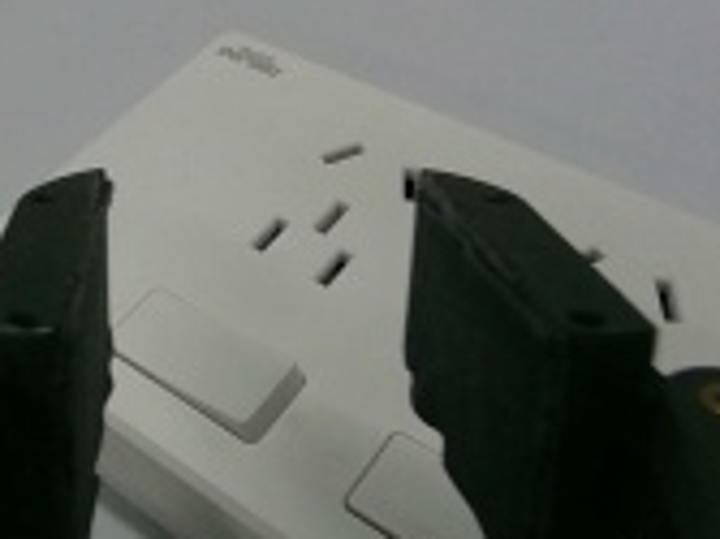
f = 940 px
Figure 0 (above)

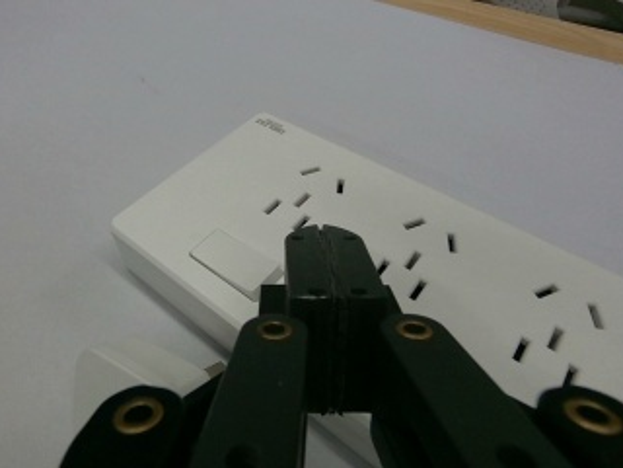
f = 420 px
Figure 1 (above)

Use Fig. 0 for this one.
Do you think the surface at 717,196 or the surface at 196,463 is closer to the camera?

The surface at 196,463

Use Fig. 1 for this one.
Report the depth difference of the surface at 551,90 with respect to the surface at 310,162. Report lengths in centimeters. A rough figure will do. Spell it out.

Eight centimetres

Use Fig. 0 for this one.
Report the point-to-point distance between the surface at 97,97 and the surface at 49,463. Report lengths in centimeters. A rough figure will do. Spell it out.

Sixteen centimetres

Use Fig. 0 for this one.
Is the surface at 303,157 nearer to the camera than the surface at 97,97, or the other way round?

The surface at 303,157

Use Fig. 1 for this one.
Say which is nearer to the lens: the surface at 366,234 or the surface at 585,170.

The surface at 366,234

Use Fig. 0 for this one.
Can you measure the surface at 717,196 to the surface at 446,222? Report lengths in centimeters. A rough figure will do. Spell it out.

Thirteen centimetres

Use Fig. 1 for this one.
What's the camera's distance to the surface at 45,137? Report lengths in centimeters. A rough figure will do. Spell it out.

Twenty-one centimetres

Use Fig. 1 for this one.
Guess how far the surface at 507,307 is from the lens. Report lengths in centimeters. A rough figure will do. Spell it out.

Thirteen centimetres

